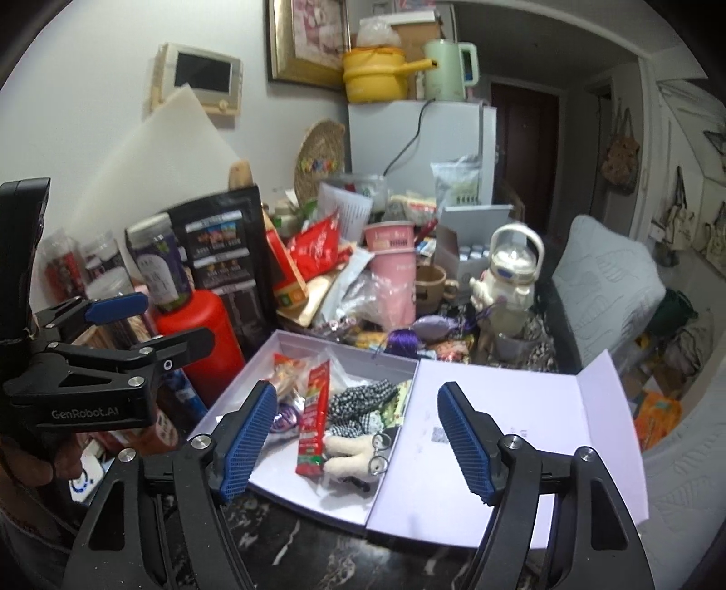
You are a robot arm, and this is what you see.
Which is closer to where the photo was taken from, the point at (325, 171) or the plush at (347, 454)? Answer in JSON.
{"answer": "plush at (347, 454)"}
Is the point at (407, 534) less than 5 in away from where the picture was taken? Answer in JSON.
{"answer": false}
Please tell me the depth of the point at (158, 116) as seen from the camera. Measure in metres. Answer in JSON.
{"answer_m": 0.307}
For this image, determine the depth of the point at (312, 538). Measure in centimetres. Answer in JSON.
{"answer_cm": 22.1}
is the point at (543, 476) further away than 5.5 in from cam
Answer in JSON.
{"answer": false}
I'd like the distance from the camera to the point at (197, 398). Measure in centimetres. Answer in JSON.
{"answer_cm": 32.4}
